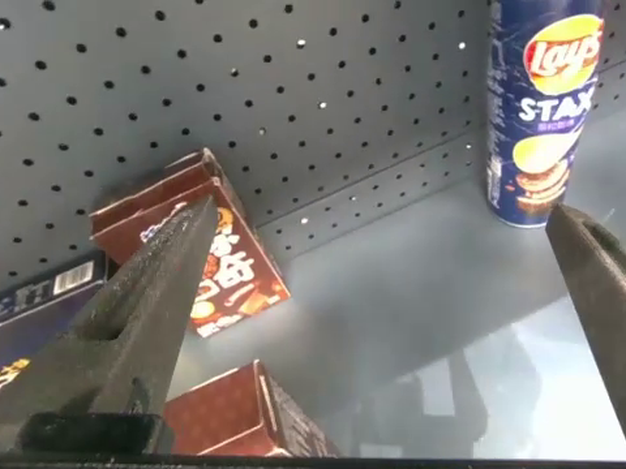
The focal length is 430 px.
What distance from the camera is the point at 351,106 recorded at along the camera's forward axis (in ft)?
1.11

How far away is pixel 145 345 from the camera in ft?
0.28

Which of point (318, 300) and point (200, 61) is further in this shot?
point (318, 300)

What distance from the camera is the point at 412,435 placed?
0.29 meters

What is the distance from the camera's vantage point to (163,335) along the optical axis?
0.307 ft

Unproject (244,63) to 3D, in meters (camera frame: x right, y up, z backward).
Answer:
(-0.045, 0.115, -0.292)

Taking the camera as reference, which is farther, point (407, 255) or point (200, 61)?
point (407, 255)

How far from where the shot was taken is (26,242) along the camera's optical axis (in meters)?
0.33

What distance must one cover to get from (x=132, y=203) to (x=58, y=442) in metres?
0.25

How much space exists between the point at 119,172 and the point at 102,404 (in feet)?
0.92

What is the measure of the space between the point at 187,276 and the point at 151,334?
0.90 inches

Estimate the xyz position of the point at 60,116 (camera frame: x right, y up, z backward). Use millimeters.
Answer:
(-156, 74, -280)

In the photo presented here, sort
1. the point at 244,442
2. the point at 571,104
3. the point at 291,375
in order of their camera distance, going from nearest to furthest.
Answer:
the point at 244,442, the point at 571,104, the point at 291,375

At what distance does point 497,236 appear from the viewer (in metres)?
0.38

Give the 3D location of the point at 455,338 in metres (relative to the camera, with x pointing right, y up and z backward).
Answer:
(0.112, -0.081, -0.325)

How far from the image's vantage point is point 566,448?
0.845 ft

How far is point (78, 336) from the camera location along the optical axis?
8.0 centimetres

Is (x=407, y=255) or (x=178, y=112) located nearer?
(x=178, y=112)

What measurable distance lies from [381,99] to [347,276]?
0.16 m

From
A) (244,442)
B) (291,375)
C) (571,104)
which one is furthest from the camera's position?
(291,375)

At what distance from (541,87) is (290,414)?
249 mm

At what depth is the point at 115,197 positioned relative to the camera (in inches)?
12.00
